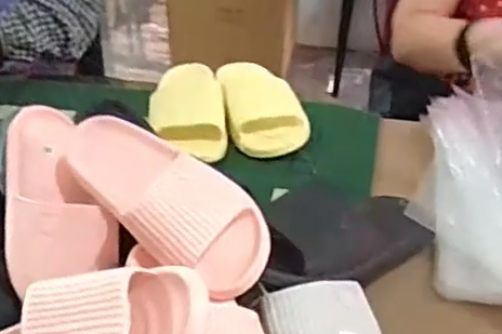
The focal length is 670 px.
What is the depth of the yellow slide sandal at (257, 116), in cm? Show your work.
Edge pixels: (250, 62), (272, 158)
Physical span: about 13.9 cm
Apparent span = sqrt((272 - 250)^2 + (158 - 62)^2) = 98 px
Distance from the camera = focal length * physical span / apparent span = 670 * 13.9 / 98 = 95.0 cm
